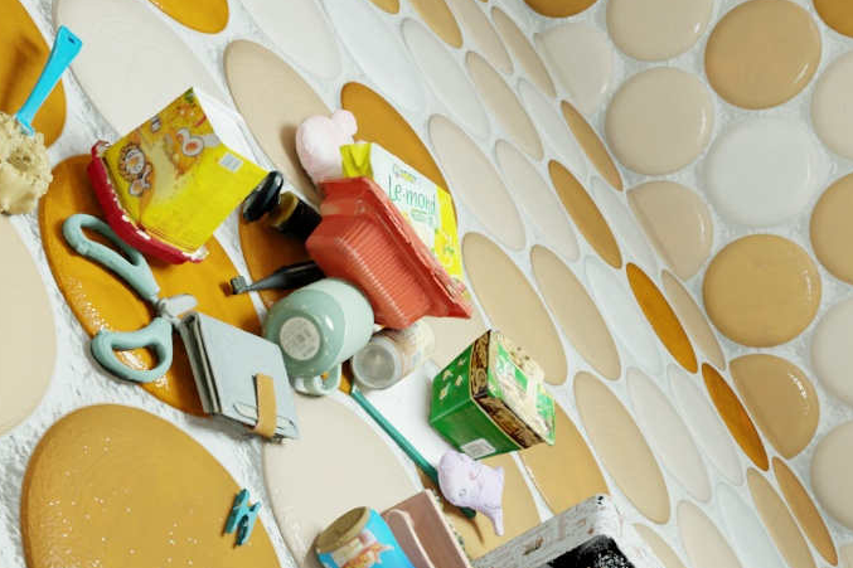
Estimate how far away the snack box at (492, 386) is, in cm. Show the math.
Edge pixels: (492, 329), (492, 456)
True span ≈ 14.3 cm
Span in the image = 456 − 329 = 127 px
Focal length ≈ 1160 px
Distance = focal length × true span ÷ span in the image = 1160 × 14.3 ÷ 127 = 130.6 cm
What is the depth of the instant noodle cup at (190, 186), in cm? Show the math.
Edge pixels: (112, 225), (252, 140)
True span ≈ 14.4 cm
Span in the image = √((252 − 112)² + (225 − 140)²) = 164 px
Distance = focal length × true span ÷ span in the image = 1160 × 14.4 ÷ 164 = 101.9 cm
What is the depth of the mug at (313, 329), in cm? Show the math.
Edge pixels: (282, 357), (371, 307)
True span ≈ 10.0 cm
Span in the image = √((371 − 282)² + (357 − 307)²) = 102 px
Distance = focal length × true span ÷ span in the image = 1160 × 10.0 ÷ 102 = 113.7 cm
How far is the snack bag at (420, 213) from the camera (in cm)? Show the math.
Edge pixels: (341, 146), (463, 263)
True span ≈ 20.6 cm
Span in the image = √((463 − 341)² + (263 − 146)²) = 169 px
Distance = focal length × true span ÷ span in the image = 1160 × 20.6 ÷ 169 = 141.4 cm
